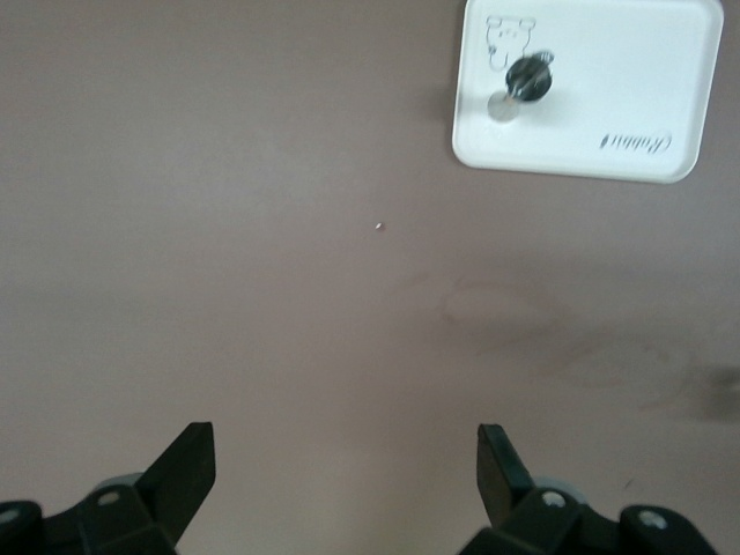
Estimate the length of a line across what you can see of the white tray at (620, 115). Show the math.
Real size ≈ 31.3 cm
Edge pixels: (459, 72), (709, 93)
Size in the image = √((709 − 459)² + (93 − 72)²) = 251 px
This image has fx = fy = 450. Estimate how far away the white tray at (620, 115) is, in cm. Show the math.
Depth = focal length × real size / size in the image = 450 × 31.3 / 251 = 56.1 cm
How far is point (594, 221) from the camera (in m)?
0.588
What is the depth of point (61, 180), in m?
0.610
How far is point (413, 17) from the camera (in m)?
0.561
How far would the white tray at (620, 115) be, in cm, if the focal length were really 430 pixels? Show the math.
Depth = focal length × real size / size in the image = 430 × 31.3 / 251 = 53.6 cm
